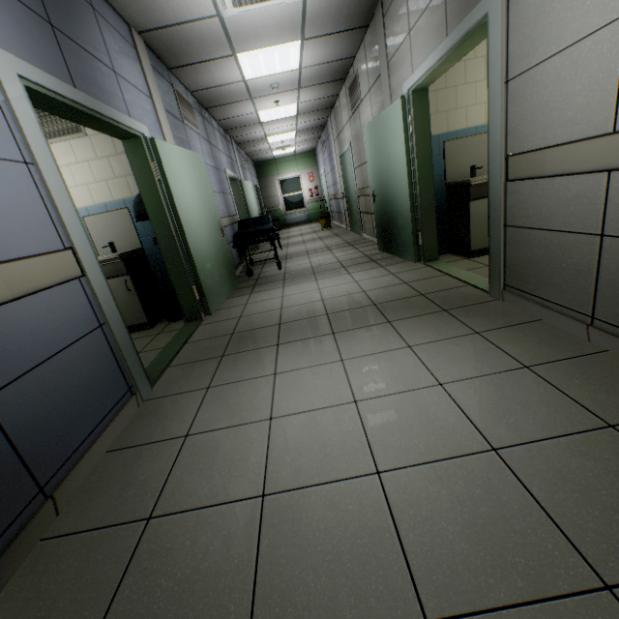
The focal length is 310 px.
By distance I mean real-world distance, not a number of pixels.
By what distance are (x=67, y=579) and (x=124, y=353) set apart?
1274mm

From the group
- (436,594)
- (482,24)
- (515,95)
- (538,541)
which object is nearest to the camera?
(436,594)

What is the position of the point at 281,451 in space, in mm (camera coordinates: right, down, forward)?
(-137, 706, 1543)

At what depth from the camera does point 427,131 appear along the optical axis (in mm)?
3721

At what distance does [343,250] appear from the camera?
6496 millimetres

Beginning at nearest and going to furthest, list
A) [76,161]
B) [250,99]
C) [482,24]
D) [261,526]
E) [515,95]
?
[261,526]
[515,95]
[482,24]
[76,161]
[250,99]

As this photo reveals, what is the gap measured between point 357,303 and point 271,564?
255cm

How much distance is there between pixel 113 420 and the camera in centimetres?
193

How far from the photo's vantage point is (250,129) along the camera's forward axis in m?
8.67

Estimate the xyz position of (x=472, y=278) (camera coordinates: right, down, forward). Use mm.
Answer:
(1729, -333, 3283)

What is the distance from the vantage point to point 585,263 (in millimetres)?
1823

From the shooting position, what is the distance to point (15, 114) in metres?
1.65

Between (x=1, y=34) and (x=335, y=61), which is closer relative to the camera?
(x=1, y=34)

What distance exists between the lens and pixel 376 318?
2.85m

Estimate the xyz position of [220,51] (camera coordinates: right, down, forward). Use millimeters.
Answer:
(-1251, -3605, 4328)

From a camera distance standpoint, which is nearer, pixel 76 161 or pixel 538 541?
pixel 538 541

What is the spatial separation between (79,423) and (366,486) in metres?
1.55

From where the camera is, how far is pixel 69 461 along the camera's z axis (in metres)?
1.58

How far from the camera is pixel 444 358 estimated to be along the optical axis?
6.65 feet

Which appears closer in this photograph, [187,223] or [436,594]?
[436,594]

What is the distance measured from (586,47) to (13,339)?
3.13 meters

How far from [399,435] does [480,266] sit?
295 centimetres

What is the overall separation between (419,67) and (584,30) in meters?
2.03
